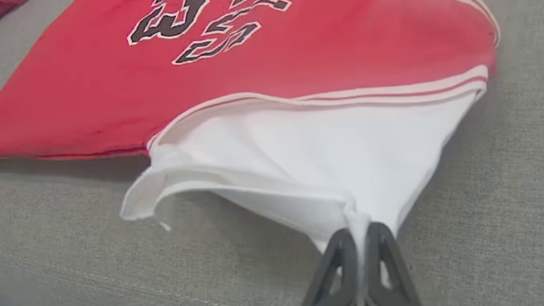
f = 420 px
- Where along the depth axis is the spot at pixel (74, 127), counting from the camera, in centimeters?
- about 31.3 centimeters
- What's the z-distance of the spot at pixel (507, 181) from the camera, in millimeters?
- about 169 millimeters
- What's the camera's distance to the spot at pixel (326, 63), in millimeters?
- about 222 millimeters
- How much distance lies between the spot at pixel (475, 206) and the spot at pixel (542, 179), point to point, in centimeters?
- about 3.1 centimeters
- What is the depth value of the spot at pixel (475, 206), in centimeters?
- about 17.1 centimeters
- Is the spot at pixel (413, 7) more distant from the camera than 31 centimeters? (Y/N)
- N
